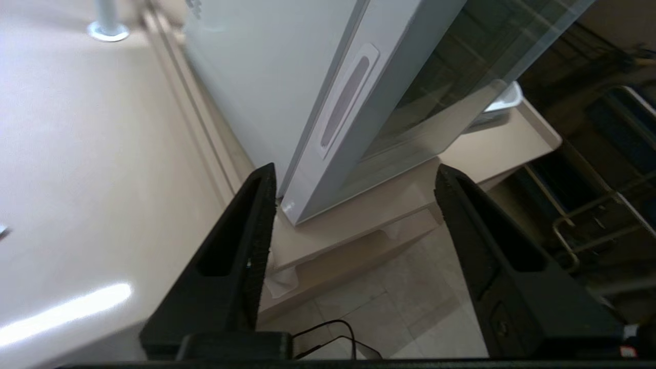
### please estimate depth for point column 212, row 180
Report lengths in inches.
20

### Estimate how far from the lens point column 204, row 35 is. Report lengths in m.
0.50

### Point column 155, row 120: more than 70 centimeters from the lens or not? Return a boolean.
False

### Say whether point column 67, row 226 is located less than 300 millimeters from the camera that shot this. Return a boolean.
False

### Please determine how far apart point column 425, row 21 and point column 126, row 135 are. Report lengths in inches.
18

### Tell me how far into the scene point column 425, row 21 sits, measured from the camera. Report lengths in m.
0.24

